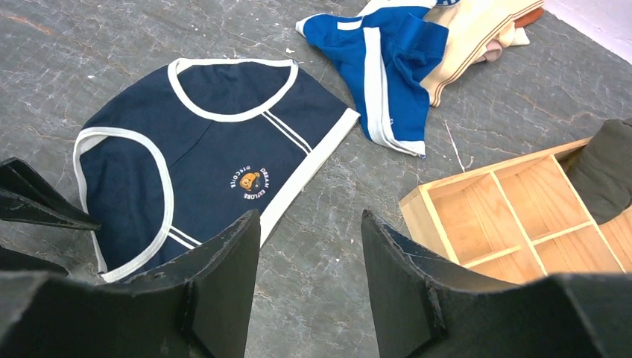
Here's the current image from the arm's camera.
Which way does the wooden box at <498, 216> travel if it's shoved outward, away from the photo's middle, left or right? right
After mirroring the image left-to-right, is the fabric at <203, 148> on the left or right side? right
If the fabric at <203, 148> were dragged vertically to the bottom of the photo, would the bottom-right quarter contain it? no
